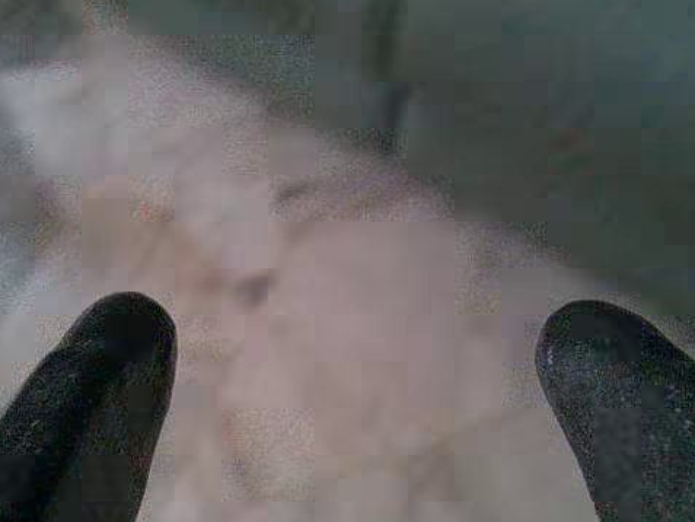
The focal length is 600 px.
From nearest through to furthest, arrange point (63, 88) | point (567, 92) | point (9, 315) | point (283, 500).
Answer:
point (567, 92) → point (283, 500) → point (9, 315) → point (63, 88)

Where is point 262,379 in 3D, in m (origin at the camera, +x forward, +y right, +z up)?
(0.781, -0.112, -0.158)

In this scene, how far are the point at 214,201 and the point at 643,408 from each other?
33.66 inches

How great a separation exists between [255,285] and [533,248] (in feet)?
1.342

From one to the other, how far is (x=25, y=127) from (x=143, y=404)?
102.3 centimetres

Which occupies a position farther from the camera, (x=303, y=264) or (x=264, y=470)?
(x=303, y=264)

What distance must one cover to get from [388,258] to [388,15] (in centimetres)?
39.5

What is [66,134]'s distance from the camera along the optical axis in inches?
37.11

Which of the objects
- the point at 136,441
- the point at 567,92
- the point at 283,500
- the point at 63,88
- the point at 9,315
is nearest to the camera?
the point at 136,441

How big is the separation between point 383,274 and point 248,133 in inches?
12.42

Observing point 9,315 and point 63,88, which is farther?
point 63,88

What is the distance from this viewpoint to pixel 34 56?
1.009 meters

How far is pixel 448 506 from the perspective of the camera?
2.341ft

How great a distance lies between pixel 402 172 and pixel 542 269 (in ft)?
0.806

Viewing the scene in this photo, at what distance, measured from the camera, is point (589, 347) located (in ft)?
0.297

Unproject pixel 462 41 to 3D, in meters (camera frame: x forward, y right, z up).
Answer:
(0.514, 0.097, 0.184)

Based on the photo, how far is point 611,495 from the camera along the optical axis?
3.29 inches

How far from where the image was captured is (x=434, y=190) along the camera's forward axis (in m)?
0.913

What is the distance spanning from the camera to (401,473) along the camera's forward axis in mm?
730

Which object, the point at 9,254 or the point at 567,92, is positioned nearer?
the point at 567,92

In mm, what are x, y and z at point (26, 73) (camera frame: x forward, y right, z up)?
(994, -542, 316)

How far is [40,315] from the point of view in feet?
2.704

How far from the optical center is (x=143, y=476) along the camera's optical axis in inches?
3.62
